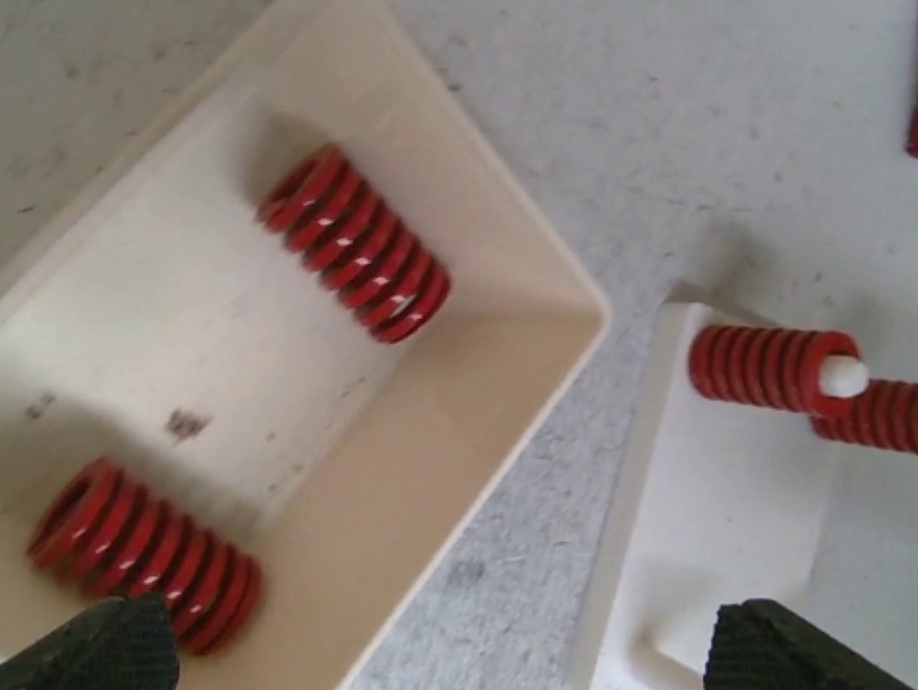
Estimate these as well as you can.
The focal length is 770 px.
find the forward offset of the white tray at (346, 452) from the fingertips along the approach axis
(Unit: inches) 4.9
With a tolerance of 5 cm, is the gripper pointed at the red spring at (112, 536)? no
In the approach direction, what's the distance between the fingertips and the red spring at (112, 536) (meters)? 0.072
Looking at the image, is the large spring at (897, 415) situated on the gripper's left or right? right
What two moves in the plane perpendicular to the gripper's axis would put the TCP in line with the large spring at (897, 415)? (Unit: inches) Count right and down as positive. (7.0, 2.8)
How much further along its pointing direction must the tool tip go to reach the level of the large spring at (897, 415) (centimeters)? 19.3
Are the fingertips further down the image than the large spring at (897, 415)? yes
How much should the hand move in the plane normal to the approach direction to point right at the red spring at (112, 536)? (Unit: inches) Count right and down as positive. (-3.1, 1.6)
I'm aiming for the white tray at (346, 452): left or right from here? left
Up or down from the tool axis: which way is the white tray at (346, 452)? down
